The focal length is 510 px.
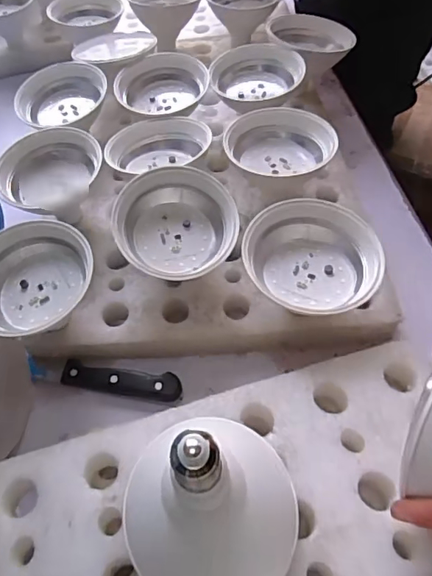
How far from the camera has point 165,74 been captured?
0.622 metres

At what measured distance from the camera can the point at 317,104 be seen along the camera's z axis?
0.687m

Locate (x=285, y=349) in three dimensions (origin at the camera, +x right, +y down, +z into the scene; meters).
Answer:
(0.066, 0.057, 0.521)

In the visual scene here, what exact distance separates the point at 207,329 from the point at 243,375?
0.058 m

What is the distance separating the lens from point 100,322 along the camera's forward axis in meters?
0.503

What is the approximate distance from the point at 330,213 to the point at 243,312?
0.462ft

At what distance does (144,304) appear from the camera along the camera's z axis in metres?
0.510

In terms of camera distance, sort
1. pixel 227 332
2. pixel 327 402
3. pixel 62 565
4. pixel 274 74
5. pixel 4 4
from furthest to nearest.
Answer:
pixel 4 4
pixel 274 74
pixel 227 332
pixel 327 402
pixel 62 565

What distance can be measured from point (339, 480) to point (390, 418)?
6.1 centimetres

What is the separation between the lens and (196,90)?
0.618m

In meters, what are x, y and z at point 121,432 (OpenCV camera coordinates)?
(-0.074, 0.107, 0.398)

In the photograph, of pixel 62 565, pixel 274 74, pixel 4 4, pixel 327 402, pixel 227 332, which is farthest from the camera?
pixel 4 4

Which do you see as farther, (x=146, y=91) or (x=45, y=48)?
(x=45, y=48)

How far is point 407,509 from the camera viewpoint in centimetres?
32.7

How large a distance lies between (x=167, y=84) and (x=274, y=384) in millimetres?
407

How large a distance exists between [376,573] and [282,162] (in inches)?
14.58

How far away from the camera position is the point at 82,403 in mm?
494

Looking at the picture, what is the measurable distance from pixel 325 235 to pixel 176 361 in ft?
0.623

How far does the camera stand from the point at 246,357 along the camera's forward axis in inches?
20.41

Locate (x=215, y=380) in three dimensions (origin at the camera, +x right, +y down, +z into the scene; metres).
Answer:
(-0.003, 0.087, 0.510)

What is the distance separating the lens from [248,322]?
50.3 centimetres

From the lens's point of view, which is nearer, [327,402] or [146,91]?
[327,402]

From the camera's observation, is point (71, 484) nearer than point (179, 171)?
Yes
